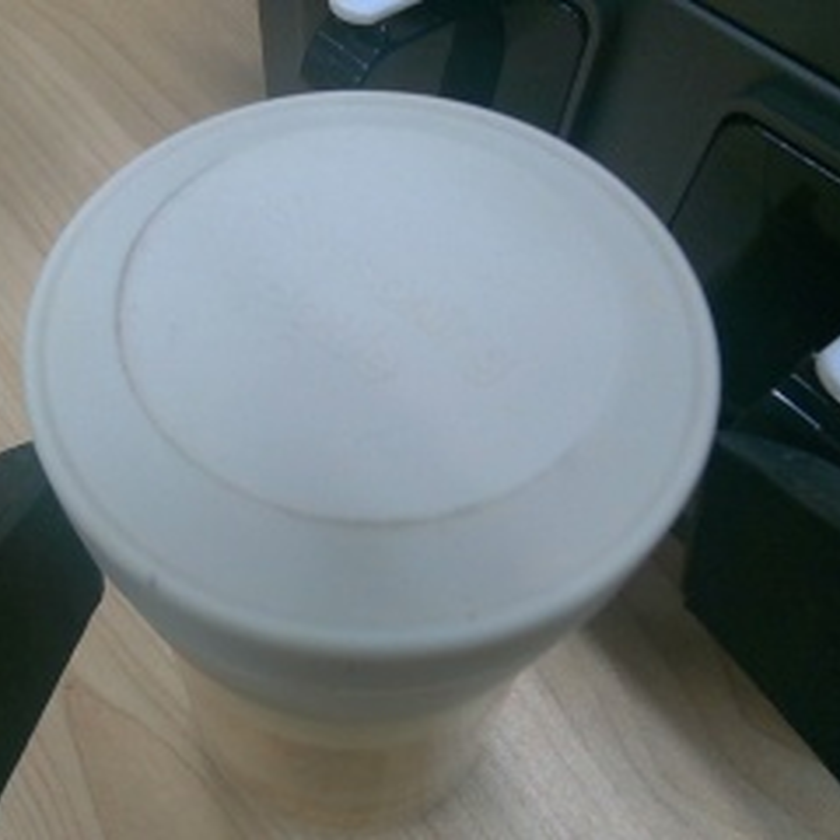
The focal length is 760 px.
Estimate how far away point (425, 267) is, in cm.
7.7
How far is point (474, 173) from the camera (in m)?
0.082
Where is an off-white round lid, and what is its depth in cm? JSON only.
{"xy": [372, 344], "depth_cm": 7.2}
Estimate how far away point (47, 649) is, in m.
0.082
